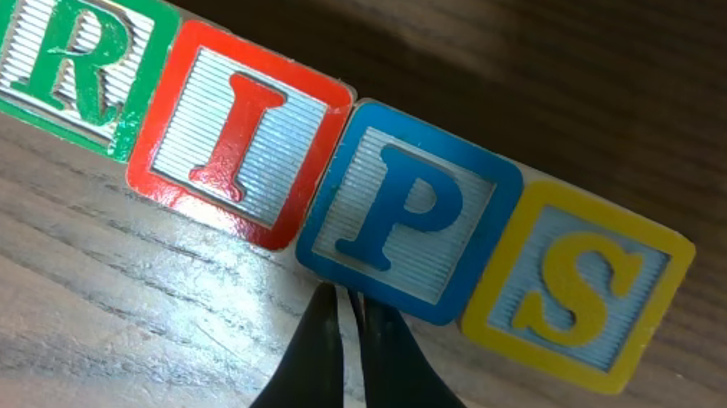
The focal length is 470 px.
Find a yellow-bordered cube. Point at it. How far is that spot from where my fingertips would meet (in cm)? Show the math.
Where the fingertips would meet: at (334, 324), depth ≈ 9.5 cm
Yellow-bordered cube: at (585, 275), depth ≈ 7.6 cm
Ahead = object depth − fingertip depth = 7.6 − 9.5 = -1.9 cm
Right of the fingertips ≈ 4.1 cm
Down from the fingertips ≈ -1.5 cm
Distance = √(ahead² + right² + down²) = √((-1.9)² + 4.1² + (-1.5)²) = 4.8 cm
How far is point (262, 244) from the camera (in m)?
0.077
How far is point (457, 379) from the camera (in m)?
0.111
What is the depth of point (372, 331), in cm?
7.3
